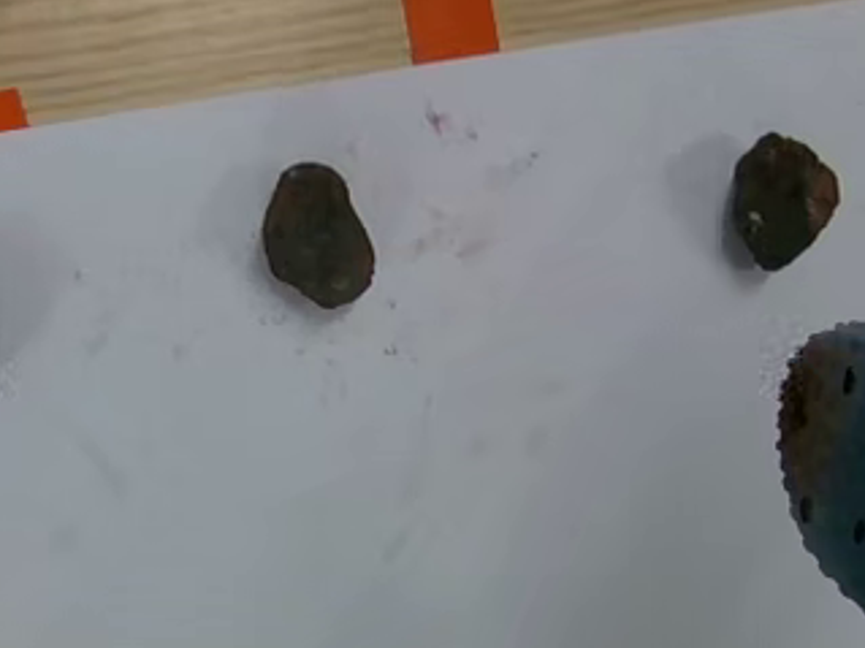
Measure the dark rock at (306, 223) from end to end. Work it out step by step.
True span: about 2.9 cm
Edges: (285, 172), (341, 305)
Span in the image = sqrt((341 - 285)^2 + (305 - 172)^2) = 144 px
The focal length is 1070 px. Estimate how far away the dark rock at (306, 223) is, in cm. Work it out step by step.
Depth = focal length * true span / span in the image = 1070 * 2.9 / 144 = 21.5 cm
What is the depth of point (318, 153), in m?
0.225
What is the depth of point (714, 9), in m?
0.241
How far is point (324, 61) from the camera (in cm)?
22.4
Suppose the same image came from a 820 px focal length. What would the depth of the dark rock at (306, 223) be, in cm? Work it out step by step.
Depth = focal length * true span / span in the image = 820 * 2.9 / 144 = 16.5 cm
